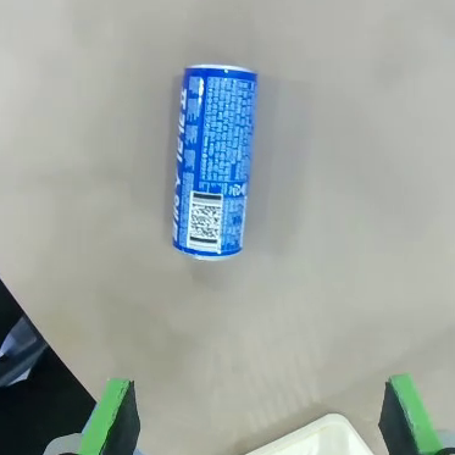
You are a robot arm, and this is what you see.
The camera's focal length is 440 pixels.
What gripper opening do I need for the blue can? 5.2 cm or so.
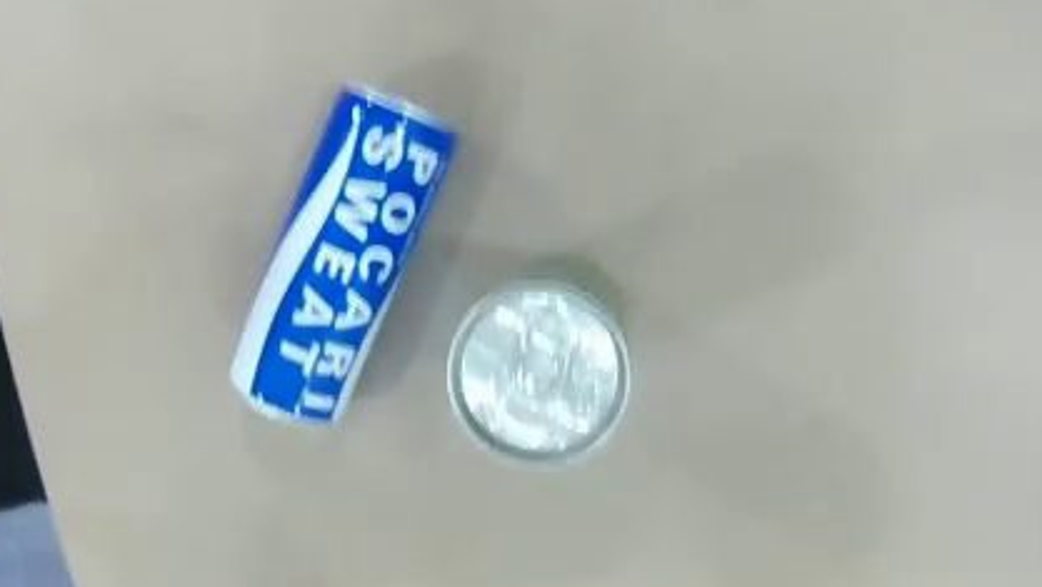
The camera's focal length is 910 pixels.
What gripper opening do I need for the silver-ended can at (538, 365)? 5.1 cm or so.
